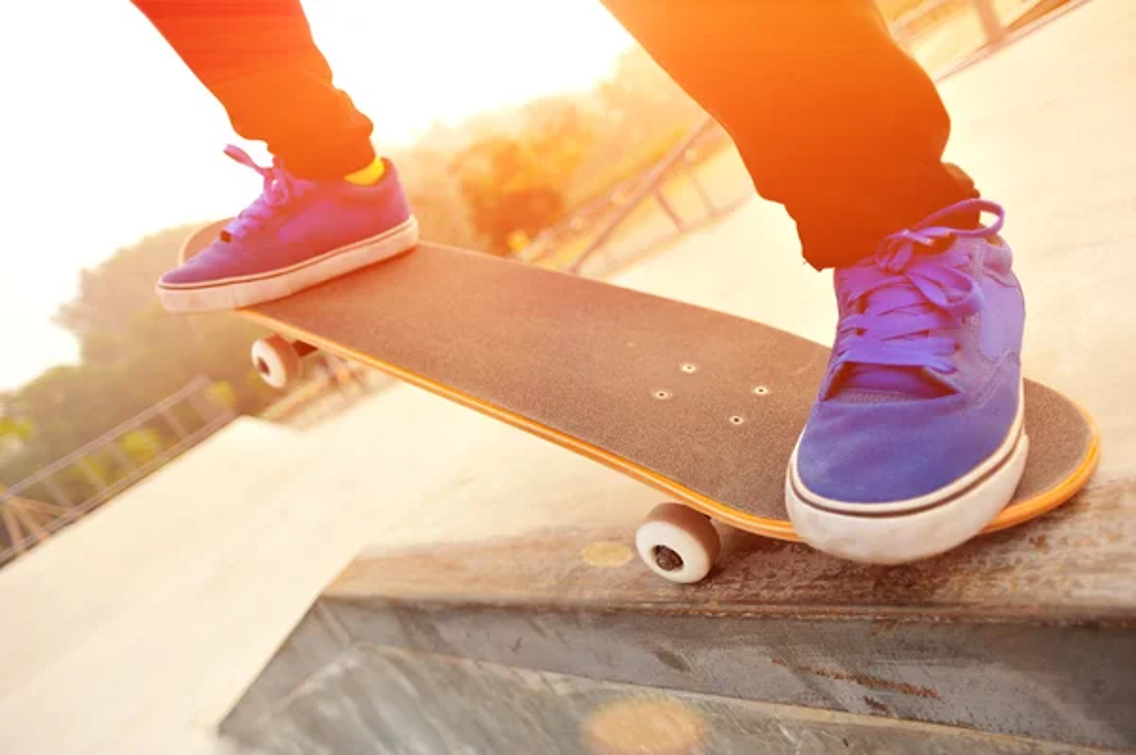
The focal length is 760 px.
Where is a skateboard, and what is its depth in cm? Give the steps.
Pixel: (620, 381)
Edges: (180, 252), (1066, 494)
Span in the image = √((1066 − 180)² + (494 − 252)²) = 918 px
Real span ≈ 71.9 cm
Depth = focal length × real span ÷ span in the image = 760 × 71.9 ÷ 918 = 59.5 cm
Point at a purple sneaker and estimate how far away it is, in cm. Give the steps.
Pixel: (915, 396)
Edges: (873, 562), (972, 199)
Span in the image = √((972 − 873)² + (562 − 199)²) = 376 px
Real span ≈ 19.7 cm
Depth = focal length × real span ÷ span in the image = 760 × 19.7 ÷ 376 = 39.8 cm
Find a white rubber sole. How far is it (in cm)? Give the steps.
Pixel: (290, 275)
Edges: (167, 309), (417, 239)
Span in the image = √((417 − 167)² + (309 − 239)²) = 260 px
Real span ≈ 25.0 cm
Depth = focal length × real span ÷ span in the image = 760 × 25.0 ÷ 260 = 73.1 cm
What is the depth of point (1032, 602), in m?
0.374
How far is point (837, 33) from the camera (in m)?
0.377
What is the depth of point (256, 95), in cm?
66.8
